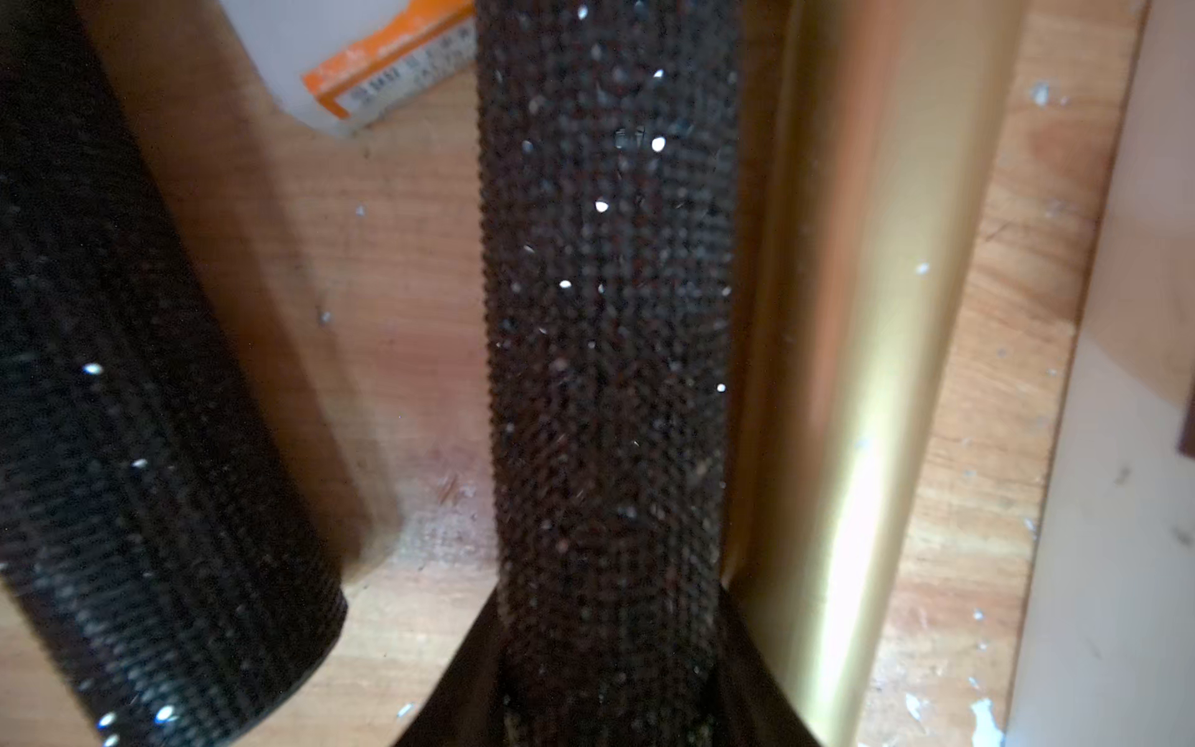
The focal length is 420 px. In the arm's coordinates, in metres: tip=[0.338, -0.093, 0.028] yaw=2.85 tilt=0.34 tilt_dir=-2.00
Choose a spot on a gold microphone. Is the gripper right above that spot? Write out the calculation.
Gold microphone: pixel (860, 337)
Going straight down, the gripper lands at: (600, 560)
Error right in the picture ≈ 0.047 m
Error up in the picture ≈ 0.057 m
Picture right, in the arm's axes = (cos(yaw), sin(yaw)) = (cos(2.85), sin(2.85)) = (-0.958, 0.287)
Picture up, in the arm's axes = (-sin(yaw), cos(yaw)) = (-0.287, -0.958)
Move = error right * picture right + error up * picture up = 0.047 * (-0.958, 0.287) + 0.057 * (-0.287, -0.958) = (-0.061, -0.041) m
Goal = tip + move = (0.338, -0.093) + (-0.061, -0.041) = (0.277, -0.134) m
Length of the move = sqrt((-0.061)^2 + (-0.041)^2) = 0.073 m
Lined up (within 0.02 m)? 0.073 >= 0.02, so no
